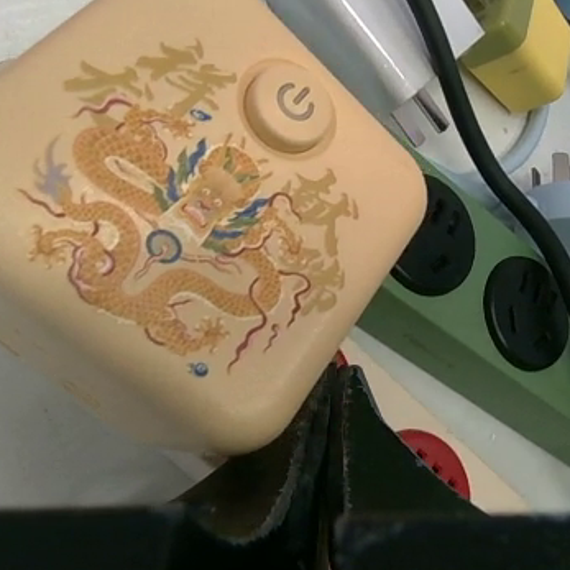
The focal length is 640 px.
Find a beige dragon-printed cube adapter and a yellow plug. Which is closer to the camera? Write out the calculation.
Beige dragon-printed cube adapter: at (156, 201), depth: about 7.4 cm
Yellow plug: at (521, 56), depth: about 23.3 cm
Depths: 7.4 < 23.3
Closer to the camera: beige dragon-printed cube adapter
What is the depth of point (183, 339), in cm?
7.3
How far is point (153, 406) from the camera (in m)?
0.07
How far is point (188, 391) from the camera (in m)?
0.07
